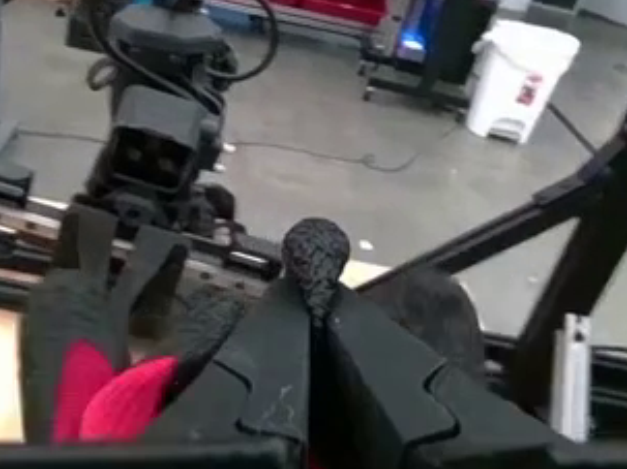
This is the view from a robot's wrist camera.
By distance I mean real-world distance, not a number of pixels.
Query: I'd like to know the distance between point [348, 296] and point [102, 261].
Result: 267 millimeters.
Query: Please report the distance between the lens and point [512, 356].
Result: 651 millimeters.
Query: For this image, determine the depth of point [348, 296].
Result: 99 millimeters.
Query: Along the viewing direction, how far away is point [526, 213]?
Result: 543 millimeters.
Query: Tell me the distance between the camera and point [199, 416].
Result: 64 millimeters.
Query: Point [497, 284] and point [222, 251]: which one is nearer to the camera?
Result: Point [222, 251].
